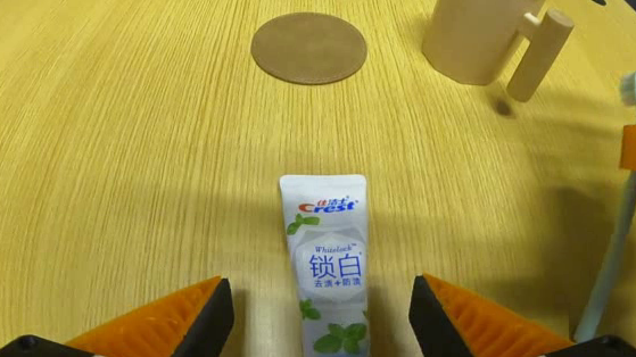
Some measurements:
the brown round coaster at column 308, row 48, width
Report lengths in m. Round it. Roughly 0.08 metres
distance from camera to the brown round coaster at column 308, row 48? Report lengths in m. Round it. Roughly 0.25 metres
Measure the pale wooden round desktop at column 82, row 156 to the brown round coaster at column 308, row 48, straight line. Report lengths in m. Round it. Roughly 0.17 metres
